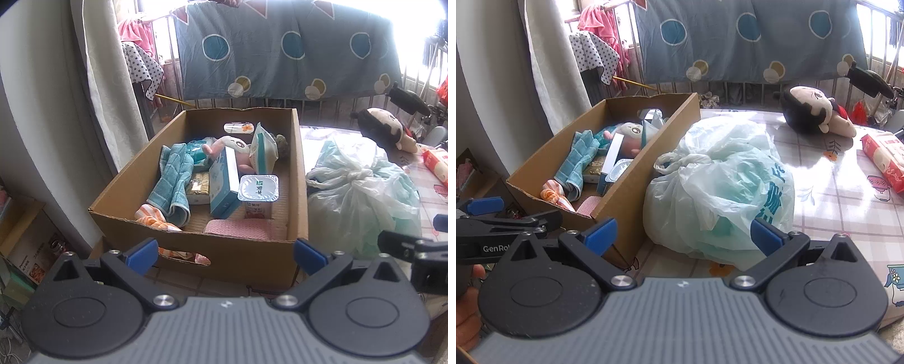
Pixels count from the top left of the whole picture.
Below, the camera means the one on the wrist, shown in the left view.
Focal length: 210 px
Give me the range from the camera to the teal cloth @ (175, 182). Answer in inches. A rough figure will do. 15 in
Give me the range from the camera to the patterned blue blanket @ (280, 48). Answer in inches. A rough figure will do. 47 in
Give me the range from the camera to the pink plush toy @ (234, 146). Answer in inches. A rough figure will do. 16 in
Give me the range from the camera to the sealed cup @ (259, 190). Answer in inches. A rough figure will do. 12 in
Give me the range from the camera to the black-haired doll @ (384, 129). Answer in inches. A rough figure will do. 16 in
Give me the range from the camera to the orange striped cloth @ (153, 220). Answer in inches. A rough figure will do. 12 in
